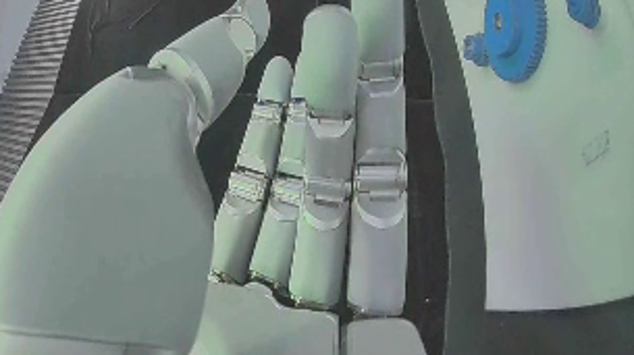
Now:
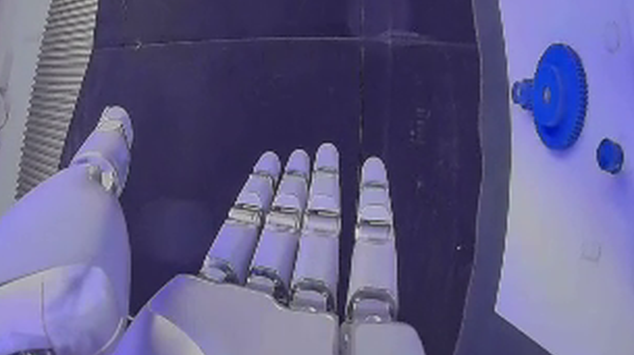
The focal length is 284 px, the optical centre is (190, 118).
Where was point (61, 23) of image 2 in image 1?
[25, 69]
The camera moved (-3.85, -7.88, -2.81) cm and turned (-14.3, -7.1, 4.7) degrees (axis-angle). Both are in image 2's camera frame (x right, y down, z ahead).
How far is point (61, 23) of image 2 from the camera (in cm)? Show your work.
Same point in image 1: (25, 69)
Lens distortion: too large to triangulate
Estimated depth ≈ 130.4 cm
